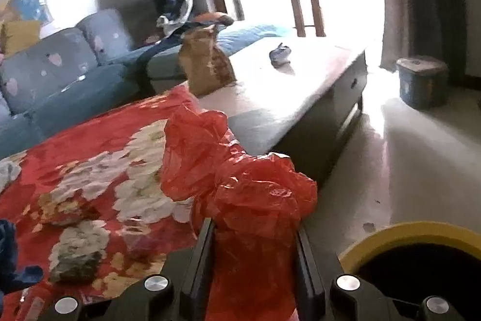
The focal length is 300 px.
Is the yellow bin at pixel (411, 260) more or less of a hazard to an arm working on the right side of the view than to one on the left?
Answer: more
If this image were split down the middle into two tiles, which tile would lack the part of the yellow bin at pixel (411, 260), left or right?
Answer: left
